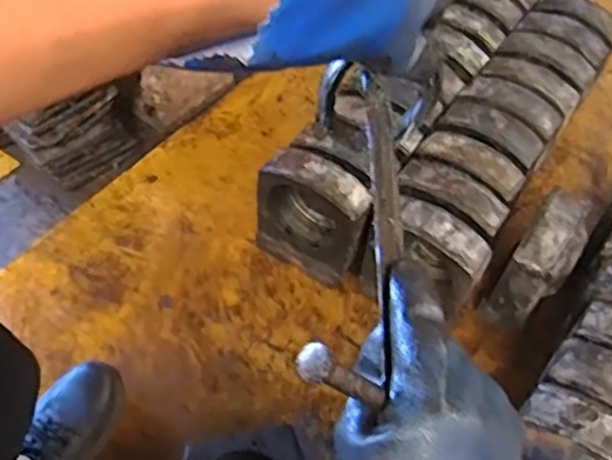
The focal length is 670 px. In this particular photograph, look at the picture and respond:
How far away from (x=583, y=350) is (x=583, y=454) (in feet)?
0.440

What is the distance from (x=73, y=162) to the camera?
3.632 ft

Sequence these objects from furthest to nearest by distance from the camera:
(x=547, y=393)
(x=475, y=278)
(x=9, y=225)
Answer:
(x=9, y=225), (x=475, y=278), (x=547, y=393)

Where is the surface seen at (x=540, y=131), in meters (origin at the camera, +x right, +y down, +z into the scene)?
(0.371, -0.153, 1.067)

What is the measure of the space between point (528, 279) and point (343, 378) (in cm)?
68.2

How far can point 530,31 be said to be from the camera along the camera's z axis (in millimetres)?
1217

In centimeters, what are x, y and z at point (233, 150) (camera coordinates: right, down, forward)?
(-13.6, -14.6, 125.8)

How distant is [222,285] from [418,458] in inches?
31.07

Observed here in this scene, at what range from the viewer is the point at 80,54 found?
0.967 ft

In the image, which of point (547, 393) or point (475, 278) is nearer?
point (547, 393)

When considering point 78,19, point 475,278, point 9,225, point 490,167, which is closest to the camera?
point 78,19

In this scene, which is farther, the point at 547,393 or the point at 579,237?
the point at 579,237

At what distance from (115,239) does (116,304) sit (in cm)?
12.3

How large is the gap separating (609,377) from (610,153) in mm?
644

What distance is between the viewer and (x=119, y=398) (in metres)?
0.887

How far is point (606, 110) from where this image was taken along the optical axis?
1.357 metres

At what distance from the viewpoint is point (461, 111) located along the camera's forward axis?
42.10 inches

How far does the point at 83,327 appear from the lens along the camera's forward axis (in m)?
0.987

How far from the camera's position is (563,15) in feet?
4.095

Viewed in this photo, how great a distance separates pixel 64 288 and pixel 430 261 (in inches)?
22.26

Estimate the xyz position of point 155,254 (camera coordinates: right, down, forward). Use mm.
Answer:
(-245, 42, 1086)

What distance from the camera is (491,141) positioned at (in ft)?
3.356

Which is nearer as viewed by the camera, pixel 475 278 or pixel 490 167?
pixel 475 278
